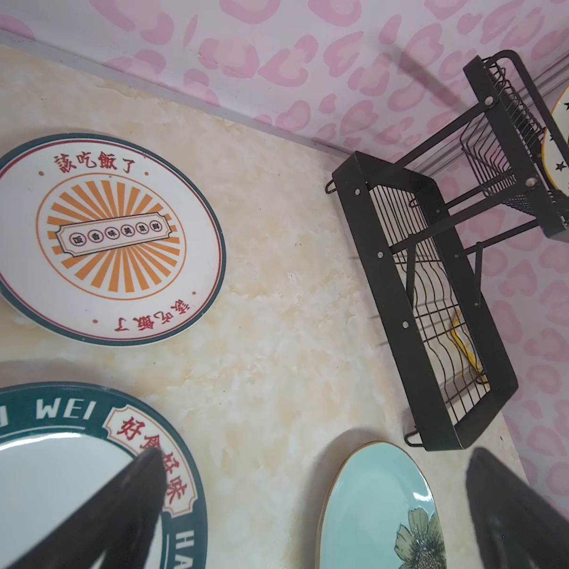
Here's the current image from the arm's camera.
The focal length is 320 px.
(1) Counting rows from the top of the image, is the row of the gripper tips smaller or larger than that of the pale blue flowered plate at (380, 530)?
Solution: smaller
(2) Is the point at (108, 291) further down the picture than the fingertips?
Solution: no
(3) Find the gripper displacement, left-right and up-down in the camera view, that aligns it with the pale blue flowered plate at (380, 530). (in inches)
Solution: 3.0 inches to the right; 11.8 inches down
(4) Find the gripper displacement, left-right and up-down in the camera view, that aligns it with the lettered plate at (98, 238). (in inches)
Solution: 6.9 inches to the left; 0.0 inches up
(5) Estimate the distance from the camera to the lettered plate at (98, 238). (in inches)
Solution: around 10.5 inches
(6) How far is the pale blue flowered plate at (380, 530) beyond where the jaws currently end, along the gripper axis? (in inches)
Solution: around 5.5 inches
